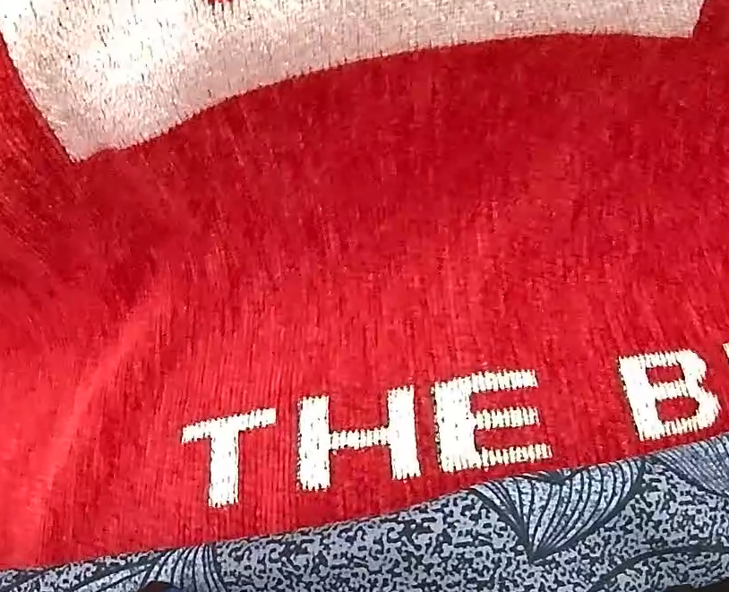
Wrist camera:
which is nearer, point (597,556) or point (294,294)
point (597,556)
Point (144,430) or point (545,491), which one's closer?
point (545,491)
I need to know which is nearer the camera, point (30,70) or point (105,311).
point (30,70)
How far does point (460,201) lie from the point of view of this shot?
15.9 cm
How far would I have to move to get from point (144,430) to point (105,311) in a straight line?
4.6 cm
